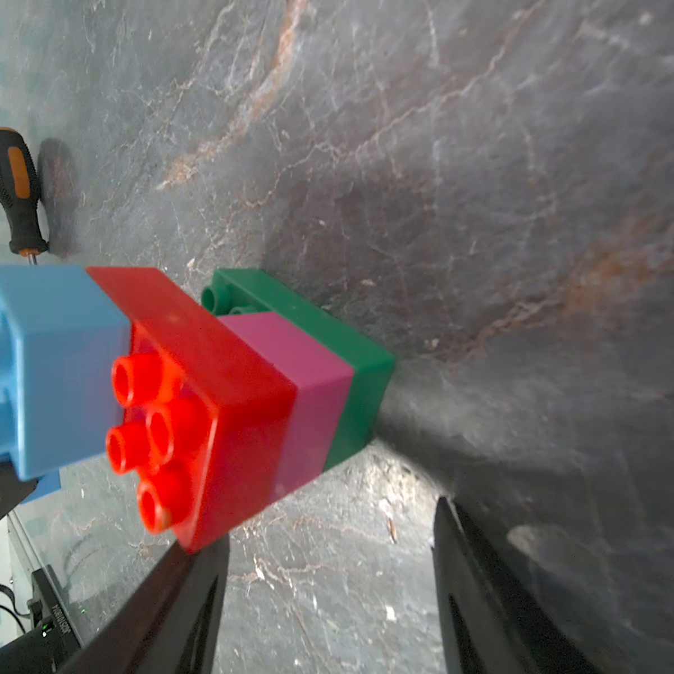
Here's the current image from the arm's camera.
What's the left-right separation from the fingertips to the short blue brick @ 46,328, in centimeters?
Maybe 5.6 centimeters left.

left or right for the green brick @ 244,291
Hmm, left.

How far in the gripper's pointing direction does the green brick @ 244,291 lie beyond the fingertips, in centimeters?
About 4.6 centimeters along the axis.

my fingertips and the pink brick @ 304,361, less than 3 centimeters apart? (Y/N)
N

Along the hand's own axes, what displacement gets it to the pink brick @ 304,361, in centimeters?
Shift 1.0 centimeters left, 4.2 centimeters up and 1.3 centimeters forward.

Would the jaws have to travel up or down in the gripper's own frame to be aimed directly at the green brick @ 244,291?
Move the gripper up.

